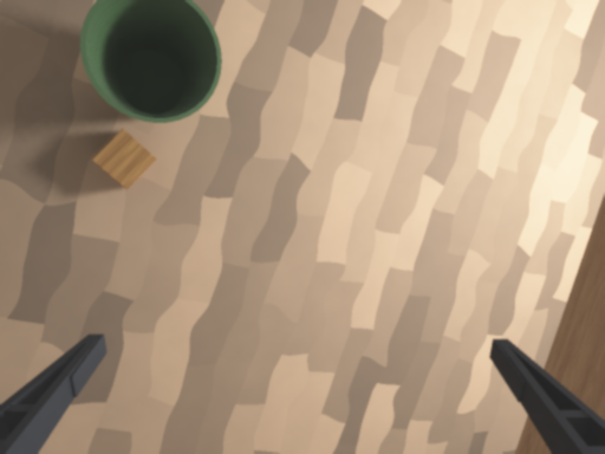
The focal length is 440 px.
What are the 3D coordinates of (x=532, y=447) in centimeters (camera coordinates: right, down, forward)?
(87.8, 84.2, 169.2)

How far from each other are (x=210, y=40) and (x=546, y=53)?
42.5 centimetres

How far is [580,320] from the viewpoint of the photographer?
1683 millimetres

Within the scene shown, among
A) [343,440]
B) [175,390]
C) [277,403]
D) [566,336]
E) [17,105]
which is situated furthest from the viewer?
[566,336]

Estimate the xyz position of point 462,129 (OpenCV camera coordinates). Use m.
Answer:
(0.181, -0.110, 0.500)

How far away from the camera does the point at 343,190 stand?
0.462 metres

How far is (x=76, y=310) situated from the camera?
392mm

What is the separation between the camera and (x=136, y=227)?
399 mm

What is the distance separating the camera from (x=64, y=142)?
37.1 centimetres

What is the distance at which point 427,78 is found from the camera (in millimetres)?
476

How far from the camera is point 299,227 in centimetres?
45.1

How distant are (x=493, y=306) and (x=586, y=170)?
0.709ft

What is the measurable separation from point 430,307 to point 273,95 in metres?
0.300

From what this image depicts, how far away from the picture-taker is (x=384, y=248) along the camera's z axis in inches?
19.22

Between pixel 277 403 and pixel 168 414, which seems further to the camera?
pixel 277 403

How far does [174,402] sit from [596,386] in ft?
6.278

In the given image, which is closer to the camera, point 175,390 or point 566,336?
point 175,390
